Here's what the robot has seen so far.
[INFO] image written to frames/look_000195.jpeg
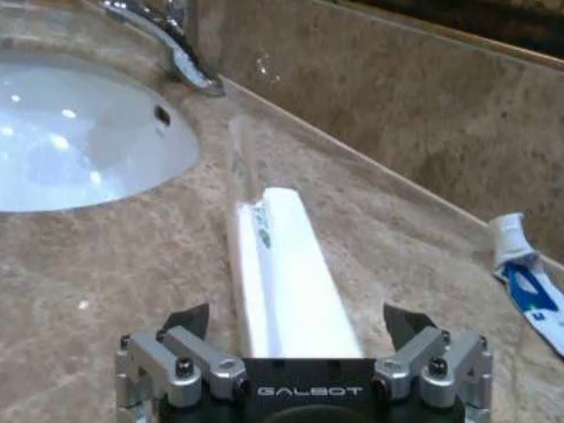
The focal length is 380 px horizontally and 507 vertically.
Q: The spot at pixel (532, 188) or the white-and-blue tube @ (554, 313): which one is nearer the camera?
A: the white-and-blue tube @ (554, 313)
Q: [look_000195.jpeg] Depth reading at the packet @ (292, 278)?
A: 23.5 cm
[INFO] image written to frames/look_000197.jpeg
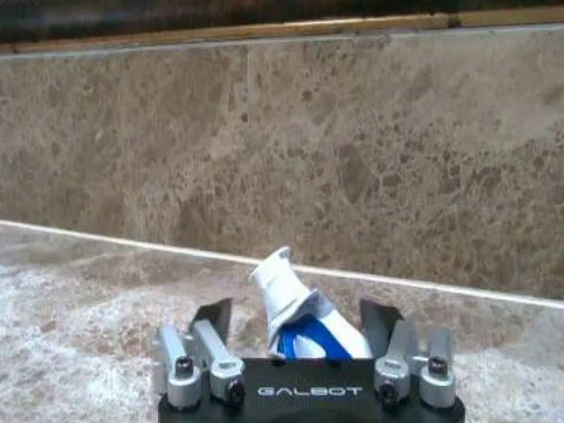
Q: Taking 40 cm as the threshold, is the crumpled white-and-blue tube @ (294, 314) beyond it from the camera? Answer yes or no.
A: no
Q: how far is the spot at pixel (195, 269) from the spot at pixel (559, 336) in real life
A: 23.2 cm
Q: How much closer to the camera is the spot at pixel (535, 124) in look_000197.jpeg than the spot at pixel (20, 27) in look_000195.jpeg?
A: 43.7 cm
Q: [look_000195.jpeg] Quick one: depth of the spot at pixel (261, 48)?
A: 55.6 cm
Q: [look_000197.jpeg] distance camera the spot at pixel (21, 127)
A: 33.6 cm
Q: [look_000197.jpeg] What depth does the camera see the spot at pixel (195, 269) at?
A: 28.8 cm
